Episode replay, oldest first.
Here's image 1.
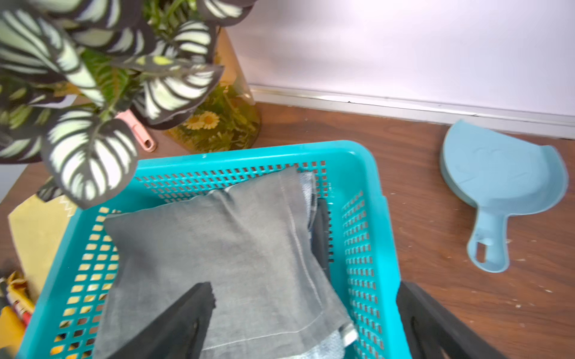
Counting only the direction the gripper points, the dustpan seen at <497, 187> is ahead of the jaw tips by 18 cm.
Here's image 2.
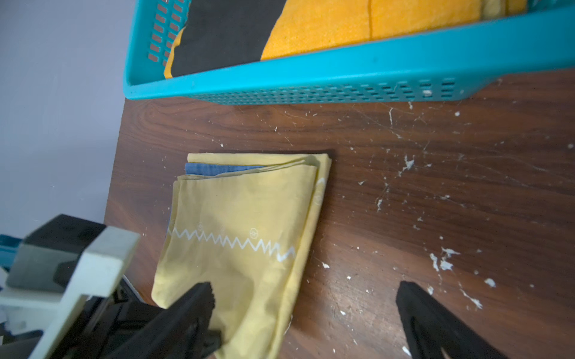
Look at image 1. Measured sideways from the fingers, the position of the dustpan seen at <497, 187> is 28 cm to the right.
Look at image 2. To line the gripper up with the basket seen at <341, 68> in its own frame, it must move 9 cm up.
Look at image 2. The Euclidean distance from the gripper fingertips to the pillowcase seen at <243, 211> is 15 cm.
